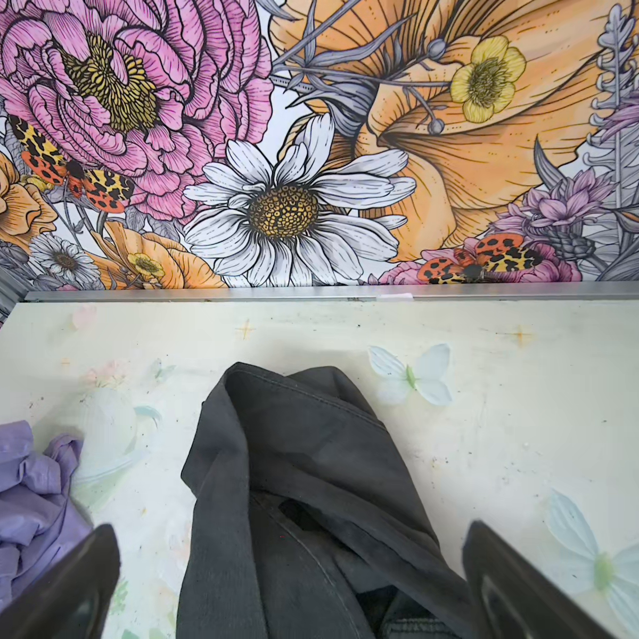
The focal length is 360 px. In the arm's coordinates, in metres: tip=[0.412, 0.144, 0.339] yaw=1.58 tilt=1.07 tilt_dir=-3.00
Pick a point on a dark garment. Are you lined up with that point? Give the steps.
Dark garment: pixel (316, 555)
Spot straight below the gripper: (356, 576)
Error right in the image ~ -0.031 m
Error up in the image ~ 0.014 m
Image right, in the arm's axes = (cos(yaw), sin(yaw)) = (cos(1.58), sin(1.58)) = (-0.009, 1.000)
Image up, in the arm's axes = (-sin(yaw), cos(yaw)) = (-1.000, -0.009)
Move = error right * image right + error up * image up = -0.031 * (-0.009, 1.000) + 0.014 * (-1.000, -0.009) = (-0.014, -0.031) m
Goal = tip + move = (0.412, 0.144) + (-0.014, -0.031) = (0.398, 0.113) m
Length of the move = sqrt((-0.014)**2 + (-0.031)**2) = 0.034 m
Lined up (within 0.02 m)? 0.034 >= 0.02, so no
